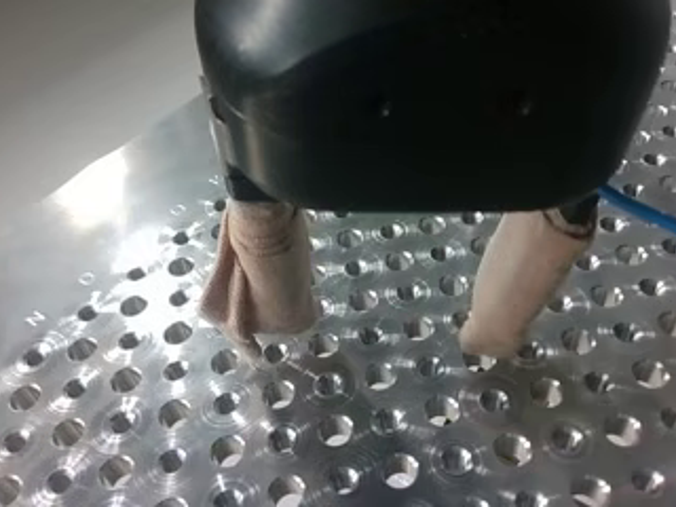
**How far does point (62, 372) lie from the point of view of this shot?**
7.5 in.

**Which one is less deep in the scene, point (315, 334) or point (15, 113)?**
Point (315, 334).

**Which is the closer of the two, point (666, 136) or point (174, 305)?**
Point (174, 305).

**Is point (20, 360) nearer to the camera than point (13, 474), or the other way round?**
Point (13, 474).

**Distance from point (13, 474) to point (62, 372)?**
1.2 in.

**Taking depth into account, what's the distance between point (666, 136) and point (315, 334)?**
6.1 in.

